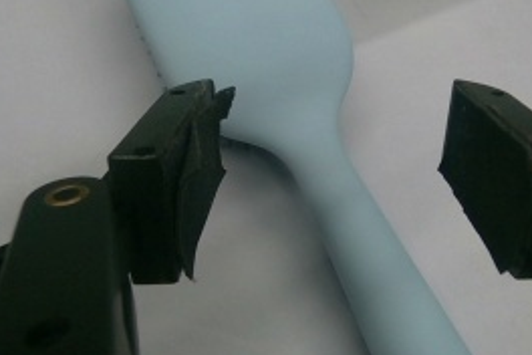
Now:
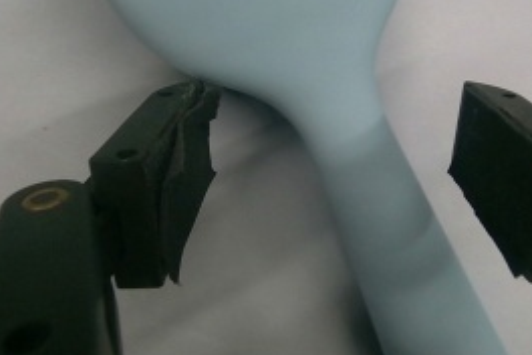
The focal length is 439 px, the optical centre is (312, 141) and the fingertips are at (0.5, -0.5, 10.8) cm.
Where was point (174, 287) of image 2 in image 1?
[188, 284]
